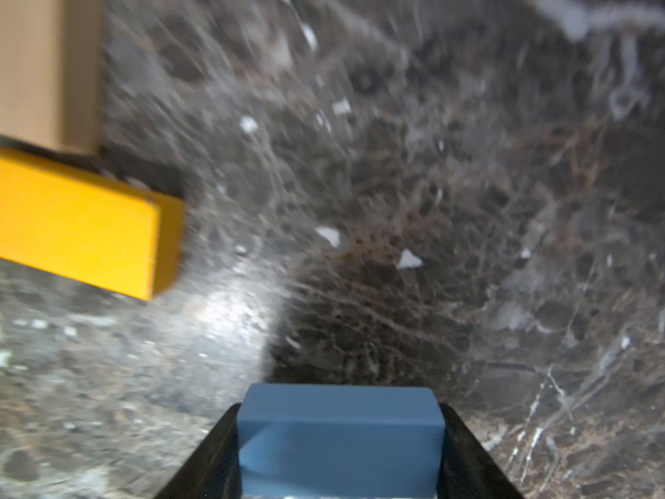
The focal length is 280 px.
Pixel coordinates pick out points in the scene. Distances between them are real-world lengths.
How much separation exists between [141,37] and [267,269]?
7.4cm

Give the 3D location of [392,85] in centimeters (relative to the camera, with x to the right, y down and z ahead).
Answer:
(1.8, -4.5, 8.4)

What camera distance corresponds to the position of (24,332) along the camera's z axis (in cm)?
10.8

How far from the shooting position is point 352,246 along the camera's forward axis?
0.311 feet

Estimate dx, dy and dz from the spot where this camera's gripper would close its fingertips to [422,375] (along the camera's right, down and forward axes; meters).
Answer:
(0.032, -0.009, 0.010)

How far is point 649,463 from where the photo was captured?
108 mm

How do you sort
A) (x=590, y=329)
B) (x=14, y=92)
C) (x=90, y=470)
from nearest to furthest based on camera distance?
(x=14, y=92) < (x=590, y=329) < (x=90, y=470)

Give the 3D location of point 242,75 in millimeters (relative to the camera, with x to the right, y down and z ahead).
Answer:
(-27, -49, 86)

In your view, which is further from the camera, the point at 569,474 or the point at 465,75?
the point at 569,474

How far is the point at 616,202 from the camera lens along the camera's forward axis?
3.46 inches

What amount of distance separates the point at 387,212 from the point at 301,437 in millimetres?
68

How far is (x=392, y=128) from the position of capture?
87 millimetres

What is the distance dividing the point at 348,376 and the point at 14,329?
0.421ft

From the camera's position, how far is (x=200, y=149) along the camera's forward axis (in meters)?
0.091

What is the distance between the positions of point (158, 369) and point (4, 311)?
60 mm

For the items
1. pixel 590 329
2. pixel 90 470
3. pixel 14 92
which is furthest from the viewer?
pixel 90 470

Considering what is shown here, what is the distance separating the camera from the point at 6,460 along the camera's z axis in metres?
0.122

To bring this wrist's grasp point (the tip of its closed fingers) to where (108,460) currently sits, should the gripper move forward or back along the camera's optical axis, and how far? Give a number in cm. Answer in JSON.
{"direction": "forward", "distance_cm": 2.5}

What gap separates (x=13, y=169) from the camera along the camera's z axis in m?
0.079

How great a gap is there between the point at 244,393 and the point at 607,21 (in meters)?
0.160

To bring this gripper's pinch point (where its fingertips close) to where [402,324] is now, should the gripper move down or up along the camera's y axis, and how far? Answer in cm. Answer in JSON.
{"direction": "up", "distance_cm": 2.8}

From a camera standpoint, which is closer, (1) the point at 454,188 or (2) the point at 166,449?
(1) the point at 454,188

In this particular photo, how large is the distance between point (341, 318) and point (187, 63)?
8.9cm

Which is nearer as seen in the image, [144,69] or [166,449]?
[144,69]

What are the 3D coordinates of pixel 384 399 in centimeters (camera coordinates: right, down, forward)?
(1.6, 4.4, 8.6)

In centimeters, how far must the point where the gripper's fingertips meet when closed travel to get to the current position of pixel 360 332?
2.7

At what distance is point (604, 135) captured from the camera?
0.084m
